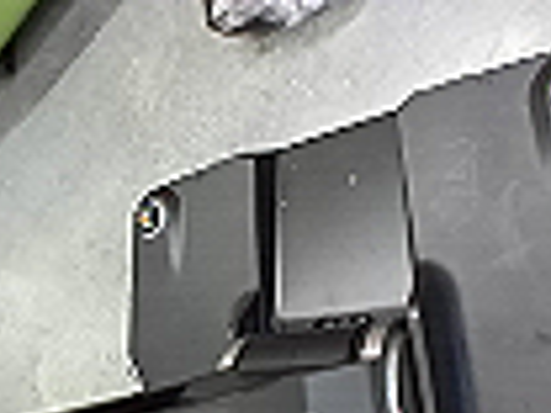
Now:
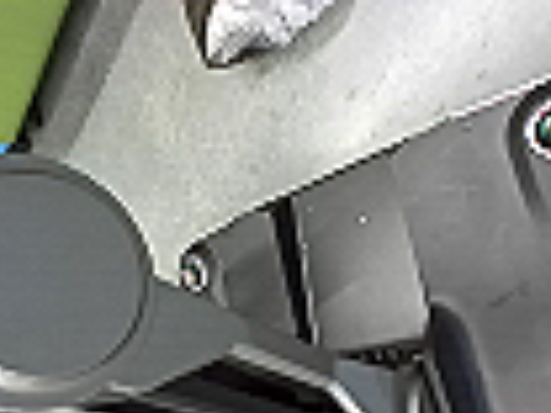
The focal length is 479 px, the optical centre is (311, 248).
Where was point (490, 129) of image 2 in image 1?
[512, 86]
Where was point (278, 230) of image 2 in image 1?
[257, 180]
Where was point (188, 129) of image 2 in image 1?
[171, 98]
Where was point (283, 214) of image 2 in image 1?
[265, 168]
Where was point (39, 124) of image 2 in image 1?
[9, 71]
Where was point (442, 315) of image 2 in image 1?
[431, 273]
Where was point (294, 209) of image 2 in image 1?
[277, 165]
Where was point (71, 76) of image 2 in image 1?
[56, 30]
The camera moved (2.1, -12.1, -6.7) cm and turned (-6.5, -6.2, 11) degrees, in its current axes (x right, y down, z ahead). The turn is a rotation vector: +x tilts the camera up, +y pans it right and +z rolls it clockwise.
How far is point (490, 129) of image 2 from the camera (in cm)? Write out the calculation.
Match in image 1: (512, 86)
Lens distortion: small
Corrected for the turn = (512, 86) rotated by (6.5, 6.2, -11) degrees = (544, -33)
Parallax in y = -33 - 129 = -162 px
Pixels from centre = -33 - 248 = -281 px
Depth = (focal length * move down - pixels from centre * move ahead) / parallax = (479 * (-12.1) - (-281) * (-6.7)) / (-162) = (-5795.9 - 1882.7) / (-162) = -7678.6 / (-162) = 47.4 cm
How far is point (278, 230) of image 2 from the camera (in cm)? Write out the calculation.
Match in image 1: (257, 180)
Lens distortion: small
Corrected for the turn = (257, 180) rotated by (6.5, 6.2, -11) degrees = (291, 131)
Parallax in y = 131 - 230 = -99 px
Pixels from centre = 131 - 248 = -117 px
Depth = (focal length * move down - pixels from centre * move ahead) / parallax = (479 * (-12.1) - (-117) * (-6.7)) / (-99) = (-5795.9 - 783.9) / (-99) = -6579.8 / (-99) = 66.5 cm
